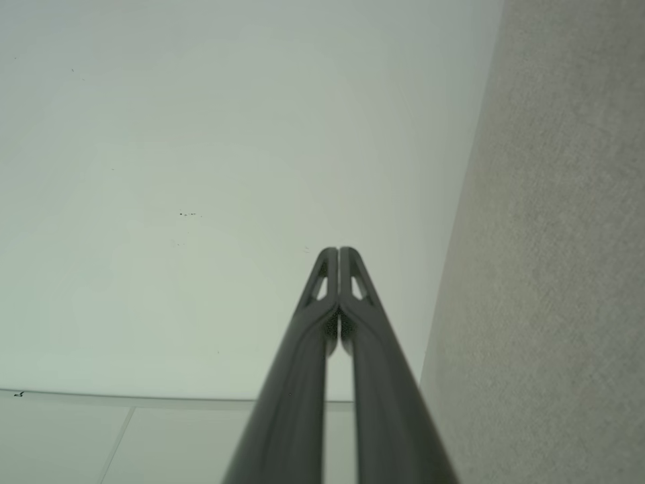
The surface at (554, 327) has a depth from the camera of 20.9 cm.
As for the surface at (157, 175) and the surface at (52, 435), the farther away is the surface at (52, 435).
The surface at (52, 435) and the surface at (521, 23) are 129.2 cm apart.
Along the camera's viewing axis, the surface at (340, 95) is 55.0 cm out.
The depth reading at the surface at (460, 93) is 53.0 cm.
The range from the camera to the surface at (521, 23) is 25.2 cm.
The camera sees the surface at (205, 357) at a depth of 97.4 cm.
